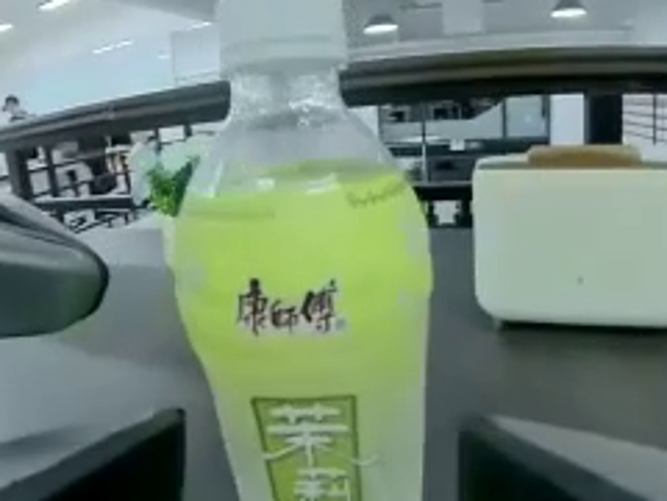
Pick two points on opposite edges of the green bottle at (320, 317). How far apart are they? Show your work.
True size ≈ 6.3 cm
Opposite edges: (189, 342), (429, 297)
Size in the image = √((429 - 189)² + (342 - 297)²) = 244 px
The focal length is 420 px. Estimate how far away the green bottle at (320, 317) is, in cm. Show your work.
Depth = focal length · true size / size in the image = 420 · 6.3 / 244 = 10.8 cm
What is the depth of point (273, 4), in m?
0.101
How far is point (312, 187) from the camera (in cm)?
9.8
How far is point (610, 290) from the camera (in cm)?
28.6
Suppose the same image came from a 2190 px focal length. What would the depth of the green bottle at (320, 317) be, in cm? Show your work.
Depth = focal length · true size / size in the image = 2190 · 6.3 / 244 = 56.5 cm
